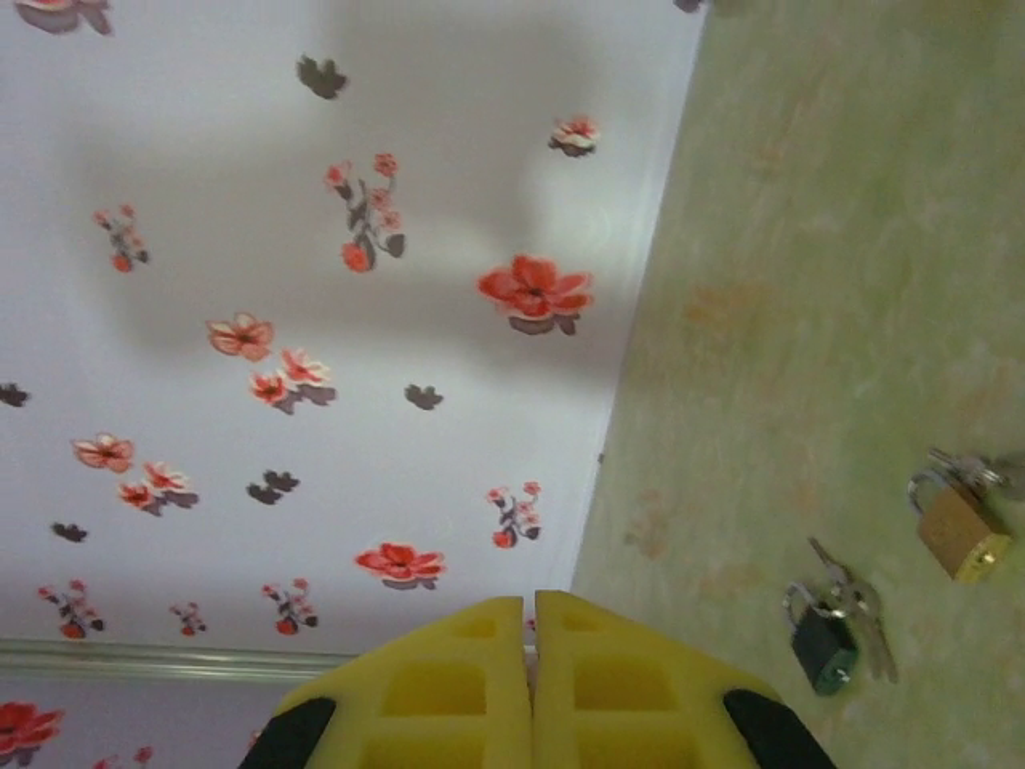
Q1. How wide does the hand have to open to take the small brass padlock at x=958, y=529?
A1. 2.4 cm

Q2. Guess how far the small black padlock at x=824, y=648 is from the lens.
A2. 27.9 cm

Q3. depth from camera for the small brass padlock at x=958, y=529
A3. 21.5 cm

Q4. What would the small brass padlock at x=958, y=529 measure tip to tip?
A4. 4.4 cm

